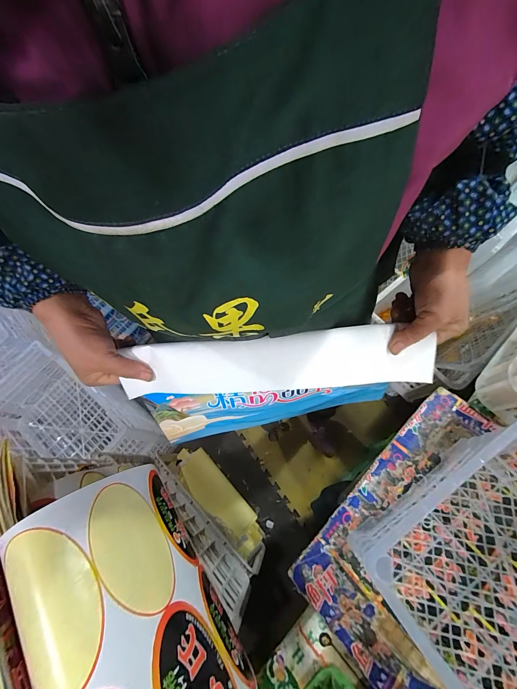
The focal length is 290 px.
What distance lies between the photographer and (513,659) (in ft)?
1.275

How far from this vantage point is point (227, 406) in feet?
1.520

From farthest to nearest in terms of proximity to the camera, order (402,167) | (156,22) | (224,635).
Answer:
(224,635) > (402,167) > (156,22)

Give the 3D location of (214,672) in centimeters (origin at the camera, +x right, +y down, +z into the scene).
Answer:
(-4.7, 34.7, 30.2)

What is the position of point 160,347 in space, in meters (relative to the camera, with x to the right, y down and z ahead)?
(-0.119, 0.004, 0.346)

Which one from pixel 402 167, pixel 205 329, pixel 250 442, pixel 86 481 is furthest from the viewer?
pixel 250 442

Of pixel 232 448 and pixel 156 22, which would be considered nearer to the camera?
pixel 156 22

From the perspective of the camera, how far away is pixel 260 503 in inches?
46.73

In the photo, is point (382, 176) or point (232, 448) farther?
point (232, 448)

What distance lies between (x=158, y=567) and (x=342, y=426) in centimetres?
107.2

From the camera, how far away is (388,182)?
15.9 centimetres

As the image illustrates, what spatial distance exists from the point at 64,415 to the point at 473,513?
1.323m

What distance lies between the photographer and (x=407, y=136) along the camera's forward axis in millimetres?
143

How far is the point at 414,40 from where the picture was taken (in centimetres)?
11.6

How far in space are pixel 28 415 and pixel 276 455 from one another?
1.028 metres

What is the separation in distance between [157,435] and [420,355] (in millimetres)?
1042

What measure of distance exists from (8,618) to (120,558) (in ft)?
0.362

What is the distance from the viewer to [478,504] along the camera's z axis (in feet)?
1.537

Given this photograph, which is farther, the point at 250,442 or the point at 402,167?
the point at 250,442

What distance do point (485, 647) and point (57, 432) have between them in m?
1.320

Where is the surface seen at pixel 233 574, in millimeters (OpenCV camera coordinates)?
(-68, 634, 790)

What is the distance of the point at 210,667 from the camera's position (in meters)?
0.303

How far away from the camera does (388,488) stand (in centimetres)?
49.9
